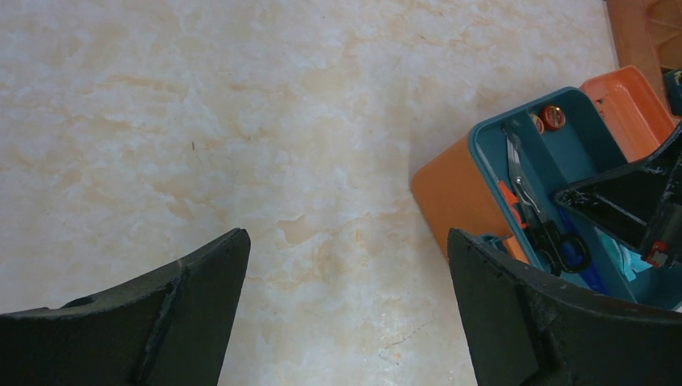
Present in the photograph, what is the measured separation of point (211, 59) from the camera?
1.238 feet

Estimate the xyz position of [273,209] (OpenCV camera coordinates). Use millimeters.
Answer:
(-75, 17, 354)

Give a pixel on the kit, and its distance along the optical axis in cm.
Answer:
(445, 197), 33.6 cm

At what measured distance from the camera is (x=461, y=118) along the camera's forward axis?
448mm

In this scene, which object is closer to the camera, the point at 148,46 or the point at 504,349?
the point at 504,349

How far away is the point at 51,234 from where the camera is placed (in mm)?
298

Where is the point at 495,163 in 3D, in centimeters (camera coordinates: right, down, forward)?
(13.5, -2.7, 31.5)

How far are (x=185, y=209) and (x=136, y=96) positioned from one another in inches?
5.02

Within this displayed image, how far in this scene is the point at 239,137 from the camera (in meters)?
0.364

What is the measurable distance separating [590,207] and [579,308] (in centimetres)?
26.5

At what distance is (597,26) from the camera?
0.575 metres

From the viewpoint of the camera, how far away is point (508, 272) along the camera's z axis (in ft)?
0.310

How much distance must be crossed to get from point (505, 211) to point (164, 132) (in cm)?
32.4

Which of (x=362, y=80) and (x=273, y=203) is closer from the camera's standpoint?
(x=273, y=203)

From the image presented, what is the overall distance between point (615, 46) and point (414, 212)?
0.490m

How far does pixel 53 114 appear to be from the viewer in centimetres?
32.2

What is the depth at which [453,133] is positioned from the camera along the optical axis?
438 millimetres
